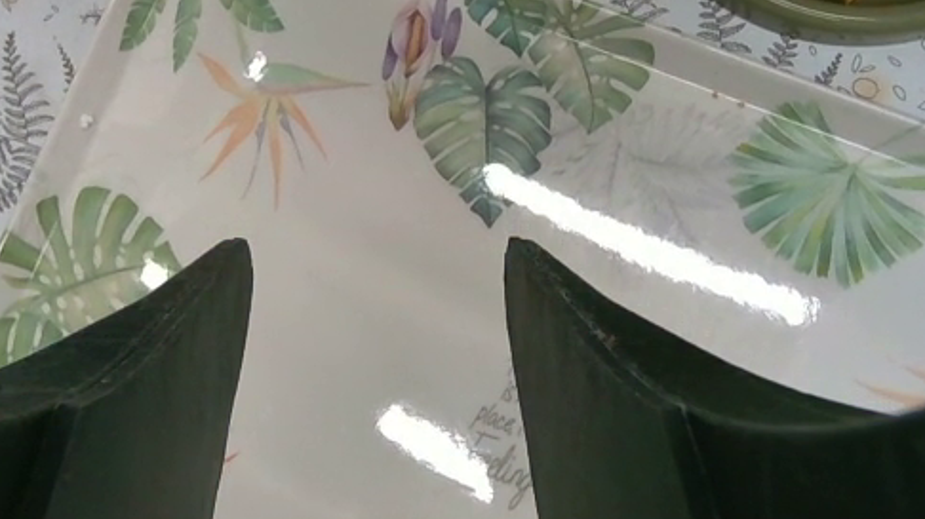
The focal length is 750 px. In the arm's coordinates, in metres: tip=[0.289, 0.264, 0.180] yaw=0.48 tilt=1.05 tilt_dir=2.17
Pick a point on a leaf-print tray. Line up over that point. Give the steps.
Leaf-print tray: at (326, 90)
Spot straight below the gripper: (465, 270)
Gap right in the picture ≈ -0.058 m
Gap up in the picture ≈ 0.077 m
Picture right, in the arm's axes = (cos(yaw), sin(yaw)) = (cos(0.48), sin(0.48)) = (0.887, 0.462)
Picture up, in the arm's axes = (-sin(yaw), cos(yaw)) = (-0.462, 0.887)
Move = gap right × picture right + gap up × picture up = -0.058 × (0.887, 0.462) + 0.077 × (-0.462, 0.887) = (-0.087, 0.042) m
New position = tip + move = (0.289, 0.264) + (-0.087, 0.042) = (0.202, 0.306) m
Length of the move = √((-0.087)² + 0.042²) = 0.097 m
Lined up before moving (within 0.02 m)? 0.097 ≥ 0.02, so no
